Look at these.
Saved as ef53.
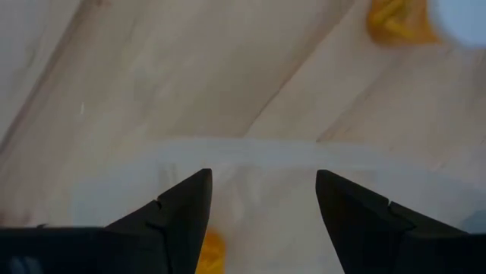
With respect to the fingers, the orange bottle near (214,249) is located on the left.
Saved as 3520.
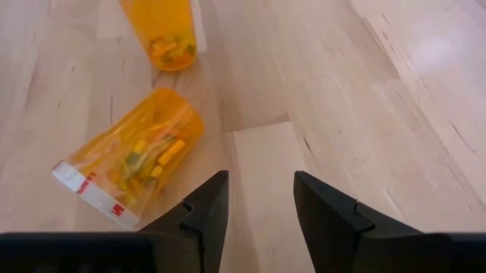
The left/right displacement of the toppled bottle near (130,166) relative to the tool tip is 6.2 centimetres left.
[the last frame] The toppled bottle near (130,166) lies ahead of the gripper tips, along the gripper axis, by 0.6 centimetres.
